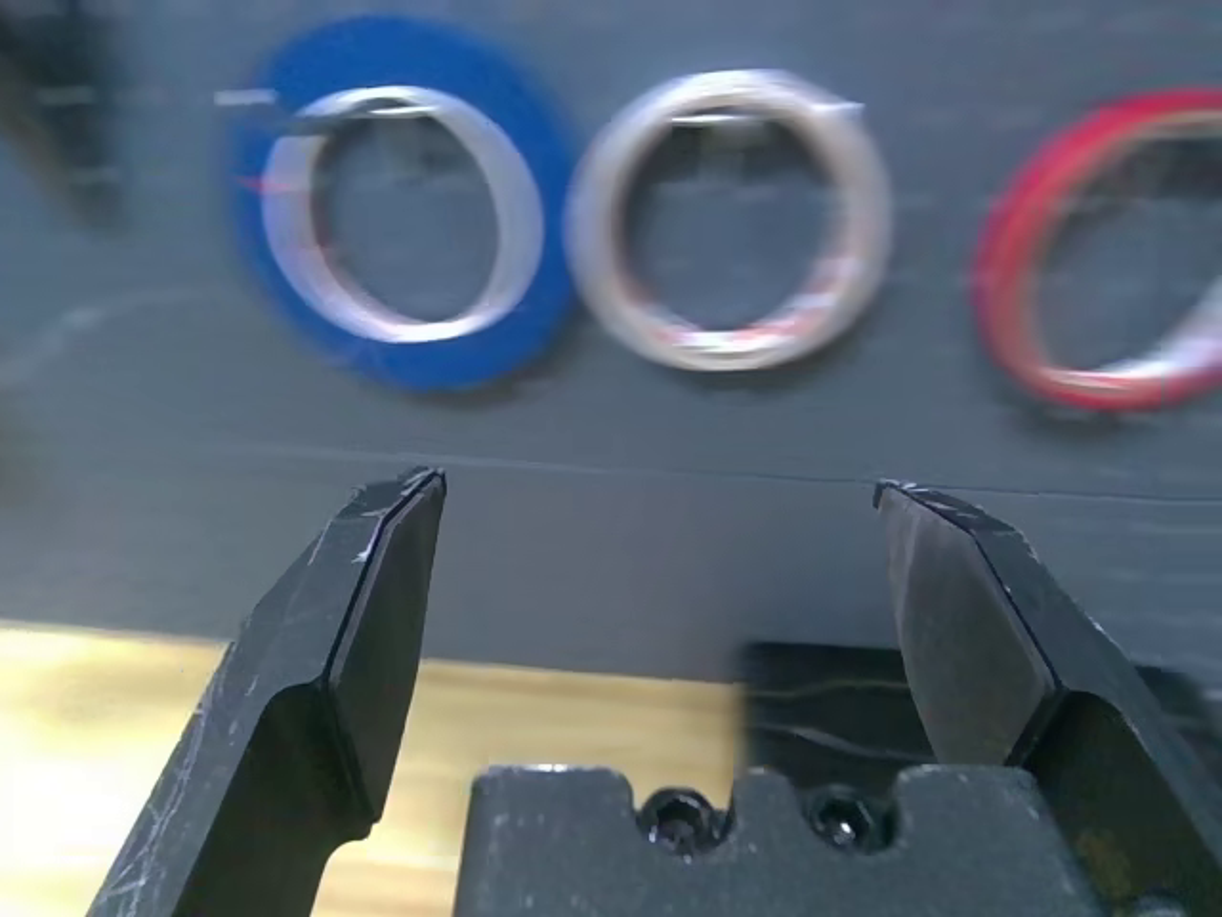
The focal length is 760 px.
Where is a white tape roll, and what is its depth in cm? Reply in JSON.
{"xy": [842, 281], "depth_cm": 23.9}
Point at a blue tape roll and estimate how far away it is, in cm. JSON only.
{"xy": [358, 52], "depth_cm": 21.9}
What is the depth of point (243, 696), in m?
0.074
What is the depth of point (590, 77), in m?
0.224
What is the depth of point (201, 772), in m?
0.067
